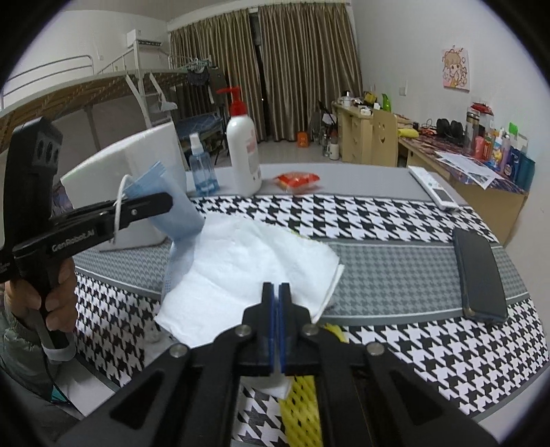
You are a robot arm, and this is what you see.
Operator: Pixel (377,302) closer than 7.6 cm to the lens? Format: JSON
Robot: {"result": false}
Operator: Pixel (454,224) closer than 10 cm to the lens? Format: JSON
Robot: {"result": false}
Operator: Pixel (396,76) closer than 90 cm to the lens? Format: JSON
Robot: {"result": false}
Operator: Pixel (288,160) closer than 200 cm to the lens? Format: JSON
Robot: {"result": false}
